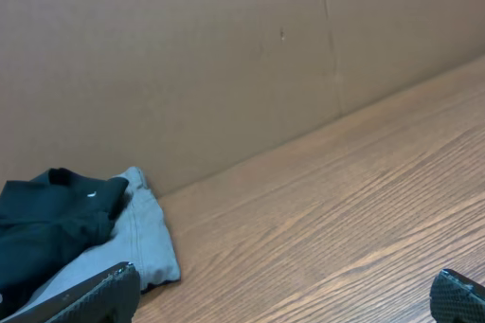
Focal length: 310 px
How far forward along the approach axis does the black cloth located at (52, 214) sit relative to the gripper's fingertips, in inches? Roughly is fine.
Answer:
10in.
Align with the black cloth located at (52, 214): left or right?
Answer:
Left.
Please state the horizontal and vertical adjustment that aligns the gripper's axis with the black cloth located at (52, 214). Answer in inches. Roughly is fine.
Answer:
12in to the left / 6in down.
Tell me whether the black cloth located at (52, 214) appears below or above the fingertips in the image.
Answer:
Above.
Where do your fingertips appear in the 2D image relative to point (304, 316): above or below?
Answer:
Above.
